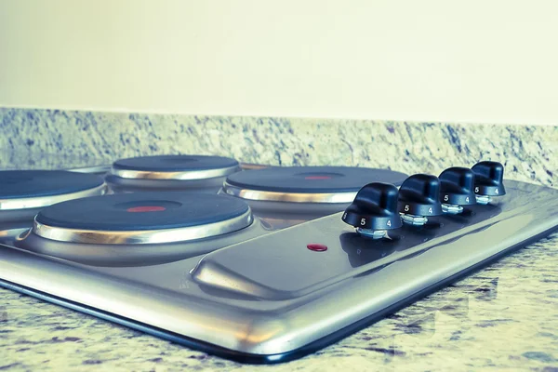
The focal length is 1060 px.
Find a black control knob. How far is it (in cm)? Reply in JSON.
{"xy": [374, 209], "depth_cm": 72.0}
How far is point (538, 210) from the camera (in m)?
0.881
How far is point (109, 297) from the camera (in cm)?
64.7
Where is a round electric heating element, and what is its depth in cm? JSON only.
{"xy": [142, 218], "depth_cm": 77.0}
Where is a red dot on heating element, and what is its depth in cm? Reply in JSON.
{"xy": [146, 208], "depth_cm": 82.0}
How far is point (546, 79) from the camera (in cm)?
105.6
